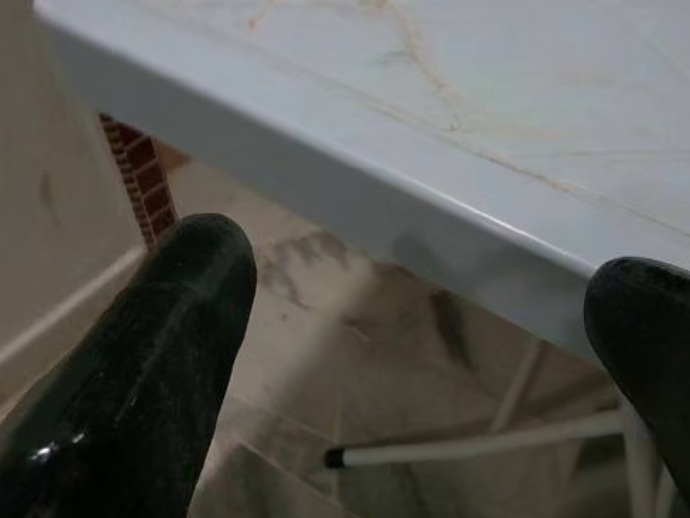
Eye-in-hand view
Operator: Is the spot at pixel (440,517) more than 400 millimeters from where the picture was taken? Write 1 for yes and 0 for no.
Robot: 1
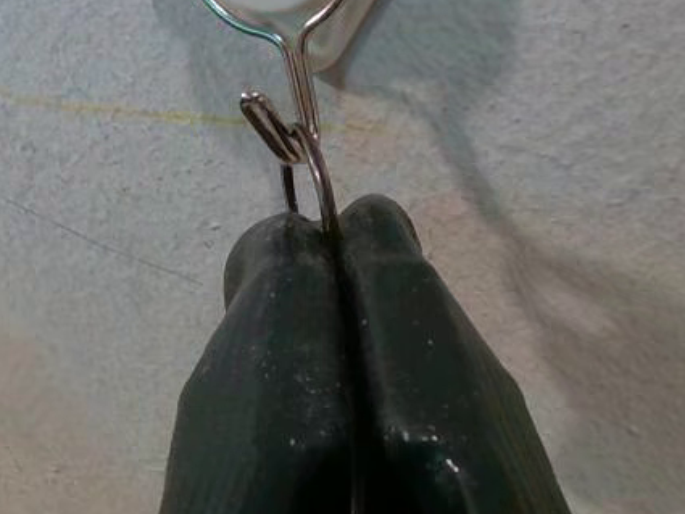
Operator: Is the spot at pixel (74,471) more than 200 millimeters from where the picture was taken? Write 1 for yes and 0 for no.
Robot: 1
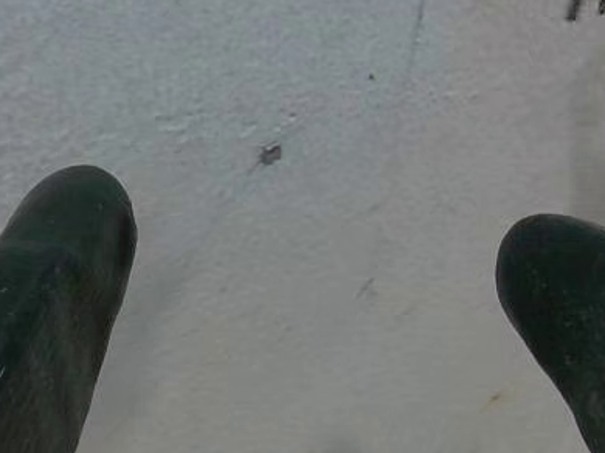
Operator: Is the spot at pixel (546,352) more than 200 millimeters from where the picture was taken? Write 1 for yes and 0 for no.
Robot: 0
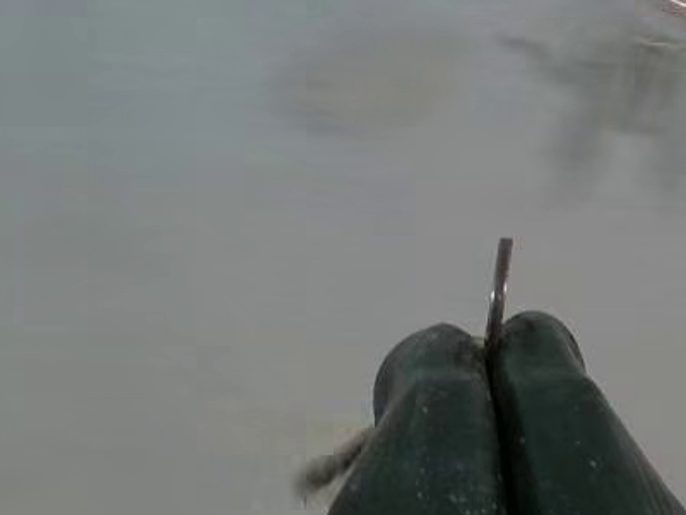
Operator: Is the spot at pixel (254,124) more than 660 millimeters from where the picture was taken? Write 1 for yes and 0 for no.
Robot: 0
